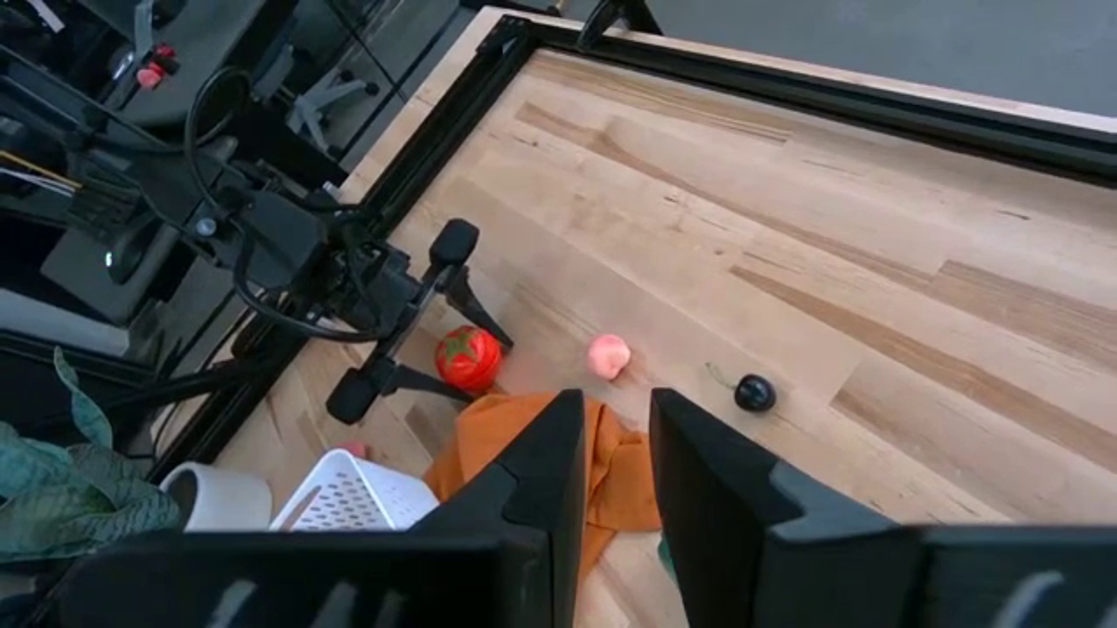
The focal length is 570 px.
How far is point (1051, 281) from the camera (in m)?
0.308
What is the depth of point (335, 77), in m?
3.087
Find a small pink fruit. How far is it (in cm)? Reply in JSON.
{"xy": [611, 354], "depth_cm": 41.7}
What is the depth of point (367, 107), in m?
2.878
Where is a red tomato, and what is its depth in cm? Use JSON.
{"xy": [466, 356], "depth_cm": 46.7}
